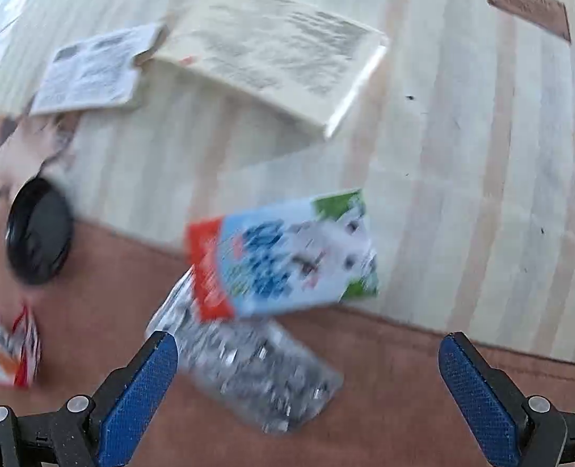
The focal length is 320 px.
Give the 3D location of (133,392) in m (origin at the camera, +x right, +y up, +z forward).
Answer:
(-0.043, -0.043, 0.075)

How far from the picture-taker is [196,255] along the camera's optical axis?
0.17 metres

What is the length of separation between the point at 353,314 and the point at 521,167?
0.14m

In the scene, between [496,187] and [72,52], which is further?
[72,52]

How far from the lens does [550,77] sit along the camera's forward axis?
15.9 centimetres

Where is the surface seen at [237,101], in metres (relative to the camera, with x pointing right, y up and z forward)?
(-0.034, 0.089, 0.206)

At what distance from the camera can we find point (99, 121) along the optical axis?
0.750 ft

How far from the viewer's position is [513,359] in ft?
0.52

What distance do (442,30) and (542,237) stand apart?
15.7 cm

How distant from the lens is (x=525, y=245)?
0.17 m

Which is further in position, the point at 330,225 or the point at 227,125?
the point at 227,125

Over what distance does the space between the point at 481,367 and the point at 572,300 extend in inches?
6.02

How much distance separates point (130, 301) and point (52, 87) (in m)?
0.23

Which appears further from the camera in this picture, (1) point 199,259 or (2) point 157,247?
(2) point 157,247

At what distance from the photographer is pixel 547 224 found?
0.16 meters

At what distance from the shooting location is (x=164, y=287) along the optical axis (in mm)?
208

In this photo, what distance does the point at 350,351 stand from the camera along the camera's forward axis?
0.596 ft

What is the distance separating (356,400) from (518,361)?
0.11 meters

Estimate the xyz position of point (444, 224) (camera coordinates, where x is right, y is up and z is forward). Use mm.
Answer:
(93, 6, 178)

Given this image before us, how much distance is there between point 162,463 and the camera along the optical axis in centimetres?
20.2

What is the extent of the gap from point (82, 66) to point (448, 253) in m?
0.33
